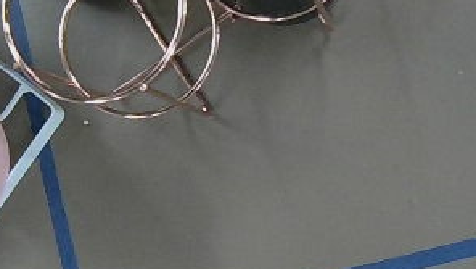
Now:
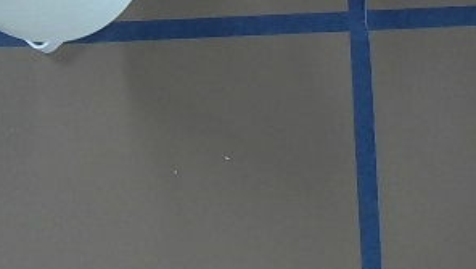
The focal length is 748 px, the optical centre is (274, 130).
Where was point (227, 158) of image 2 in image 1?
out of view
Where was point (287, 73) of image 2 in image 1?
out of view
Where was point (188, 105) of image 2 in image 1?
out of view
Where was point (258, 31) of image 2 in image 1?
out of view
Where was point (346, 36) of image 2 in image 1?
out of view
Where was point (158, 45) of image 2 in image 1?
out of view
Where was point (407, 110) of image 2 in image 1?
out of view
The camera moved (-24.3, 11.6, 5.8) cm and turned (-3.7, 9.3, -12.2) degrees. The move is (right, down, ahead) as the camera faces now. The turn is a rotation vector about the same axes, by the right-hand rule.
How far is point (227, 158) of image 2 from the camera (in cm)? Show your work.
Match in image 1: out of view, so can't triangulate
Depth: about 36.0 cm
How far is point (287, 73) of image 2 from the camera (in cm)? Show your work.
Match in image 1: out of view, so can't triangulate
Depth: about 36.2 cm
